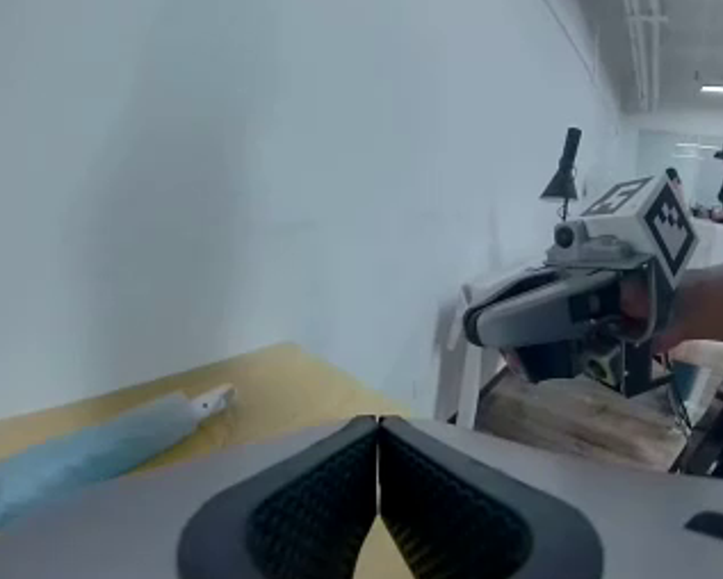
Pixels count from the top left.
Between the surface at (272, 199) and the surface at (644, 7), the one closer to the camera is the surface at (272, 199).
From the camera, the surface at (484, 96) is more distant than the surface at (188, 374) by 53 centimetres.
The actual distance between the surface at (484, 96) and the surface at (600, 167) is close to 296 centimetres.
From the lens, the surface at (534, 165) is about 158 centimetres away.
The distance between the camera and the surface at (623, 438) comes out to 136 centimetres.
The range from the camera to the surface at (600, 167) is 308 centimetres.
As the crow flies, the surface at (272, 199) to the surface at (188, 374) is 35 centimetres.
